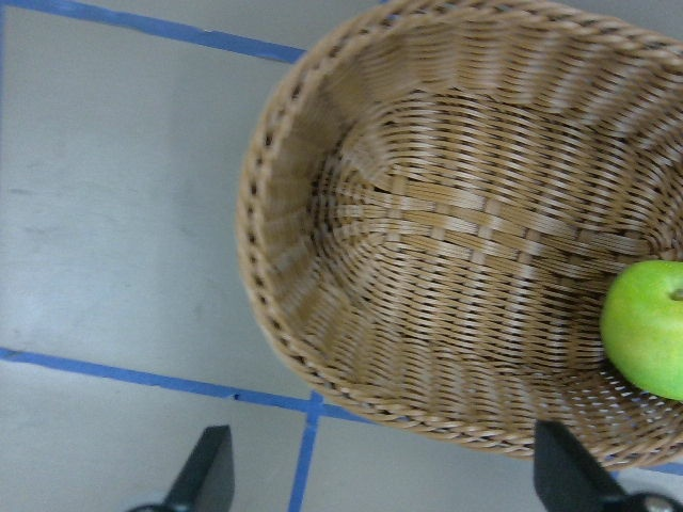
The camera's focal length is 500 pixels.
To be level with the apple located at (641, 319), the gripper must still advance 0.137 meters.
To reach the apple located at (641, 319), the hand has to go right.
